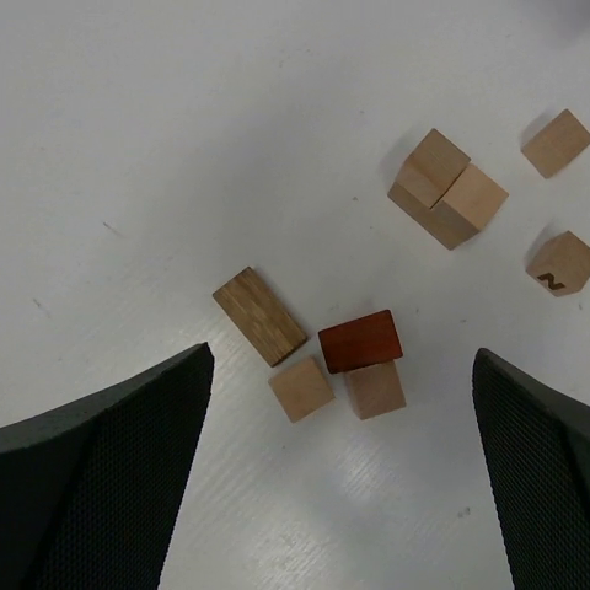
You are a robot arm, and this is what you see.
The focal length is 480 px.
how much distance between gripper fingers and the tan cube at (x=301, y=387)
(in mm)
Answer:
142 mm
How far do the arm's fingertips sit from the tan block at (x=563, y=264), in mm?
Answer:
221 mm
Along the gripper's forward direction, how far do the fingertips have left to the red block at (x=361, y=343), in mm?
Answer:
86 mm
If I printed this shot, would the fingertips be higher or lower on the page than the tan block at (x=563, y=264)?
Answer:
lower
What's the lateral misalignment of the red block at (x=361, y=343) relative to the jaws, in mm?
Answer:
7 mm to the right
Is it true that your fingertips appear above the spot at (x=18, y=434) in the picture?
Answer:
yes
